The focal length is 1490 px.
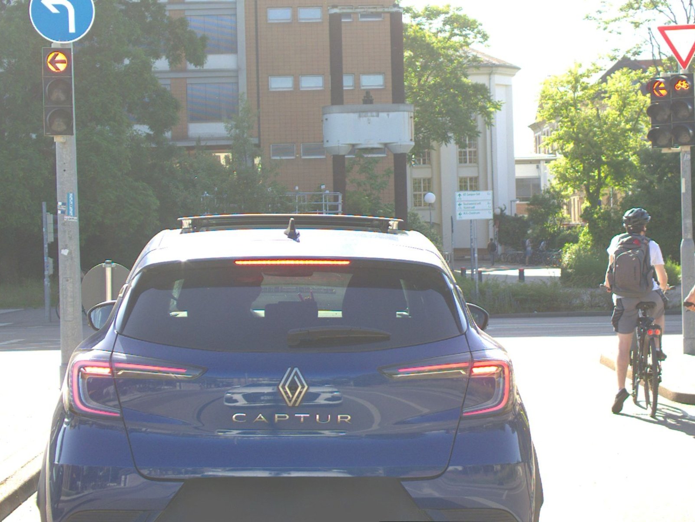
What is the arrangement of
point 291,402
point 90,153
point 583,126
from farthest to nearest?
point 583,126
point 90,153
point 291,402

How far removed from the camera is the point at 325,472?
4.89 m

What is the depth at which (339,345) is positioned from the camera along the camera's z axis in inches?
195

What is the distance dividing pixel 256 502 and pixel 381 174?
64218mm

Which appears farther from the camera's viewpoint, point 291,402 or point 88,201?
point 88,201

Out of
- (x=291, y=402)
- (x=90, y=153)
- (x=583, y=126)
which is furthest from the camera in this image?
(x=583, y=126)

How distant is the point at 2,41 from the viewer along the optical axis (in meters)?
49.8

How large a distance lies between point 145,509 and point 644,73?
70814 mm

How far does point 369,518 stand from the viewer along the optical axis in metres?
4.86

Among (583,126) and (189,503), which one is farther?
(583,126)

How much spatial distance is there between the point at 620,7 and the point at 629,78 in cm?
901

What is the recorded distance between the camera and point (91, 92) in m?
54.4

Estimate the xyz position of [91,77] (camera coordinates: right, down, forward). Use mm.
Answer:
(-9296, -6625, 54086)

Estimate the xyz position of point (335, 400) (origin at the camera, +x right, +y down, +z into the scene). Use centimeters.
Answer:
(-4, 45, 486)

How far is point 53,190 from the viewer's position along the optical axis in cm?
5258

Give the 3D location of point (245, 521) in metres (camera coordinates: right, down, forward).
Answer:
(-0.33, 0.83, 4.80)

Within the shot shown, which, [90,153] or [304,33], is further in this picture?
[304,33]

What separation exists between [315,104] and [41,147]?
28.6m

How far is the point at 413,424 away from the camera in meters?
4.90

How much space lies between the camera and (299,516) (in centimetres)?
477

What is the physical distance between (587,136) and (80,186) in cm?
3172

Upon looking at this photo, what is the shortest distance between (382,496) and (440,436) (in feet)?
0.91

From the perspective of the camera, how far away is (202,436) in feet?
16.1
